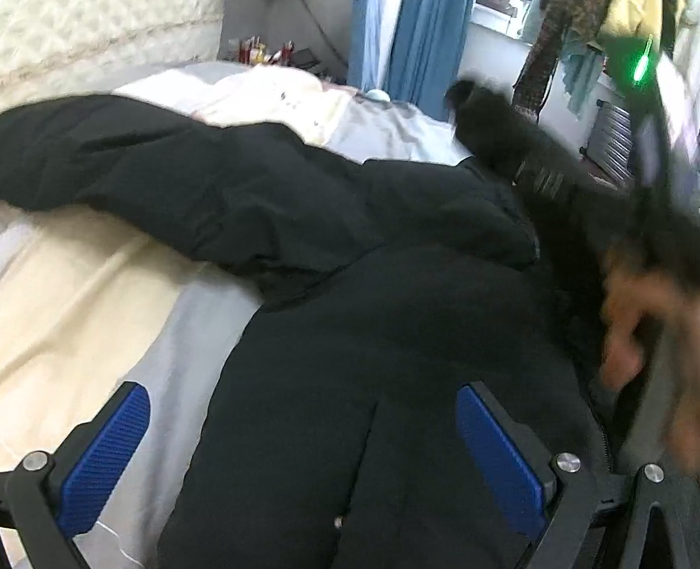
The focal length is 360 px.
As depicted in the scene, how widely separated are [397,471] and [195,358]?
0.493 ft

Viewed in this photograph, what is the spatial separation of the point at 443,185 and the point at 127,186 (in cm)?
34.0

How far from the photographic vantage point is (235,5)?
32.93 inches

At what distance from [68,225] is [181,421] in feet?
0.668

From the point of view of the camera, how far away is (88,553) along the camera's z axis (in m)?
0.118

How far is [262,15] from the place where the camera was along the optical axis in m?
1.040

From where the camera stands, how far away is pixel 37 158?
212 mm

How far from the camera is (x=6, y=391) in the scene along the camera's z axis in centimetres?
15.9

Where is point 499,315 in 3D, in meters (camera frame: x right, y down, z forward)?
(0.123, 0.025, 0.280)

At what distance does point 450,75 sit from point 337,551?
213.9 cm

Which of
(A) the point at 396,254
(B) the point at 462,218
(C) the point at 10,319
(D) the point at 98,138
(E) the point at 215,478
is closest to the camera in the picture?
(E) the point at 215,478

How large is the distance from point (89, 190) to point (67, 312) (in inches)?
3.74

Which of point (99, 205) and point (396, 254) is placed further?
point (396, 254)

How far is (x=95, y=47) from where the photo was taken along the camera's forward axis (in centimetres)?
42.9

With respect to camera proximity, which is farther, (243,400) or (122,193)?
(122,193)

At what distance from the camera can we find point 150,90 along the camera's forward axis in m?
0.416

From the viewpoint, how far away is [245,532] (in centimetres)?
12.9

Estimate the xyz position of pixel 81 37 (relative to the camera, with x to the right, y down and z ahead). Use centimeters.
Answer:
(-45.0, -44.0, 38.7)

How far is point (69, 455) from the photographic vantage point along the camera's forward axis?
59mm

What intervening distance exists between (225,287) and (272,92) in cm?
43.7

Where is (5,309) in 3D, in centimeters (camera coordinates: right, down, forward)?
(-26.6, 2.1, 18.6)

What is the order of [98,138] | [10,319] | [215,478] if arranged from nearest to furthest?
[215,478] < [10,319] < [98,138]

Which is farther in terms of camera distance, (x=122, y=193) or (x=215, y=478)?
(x=122, y=193)
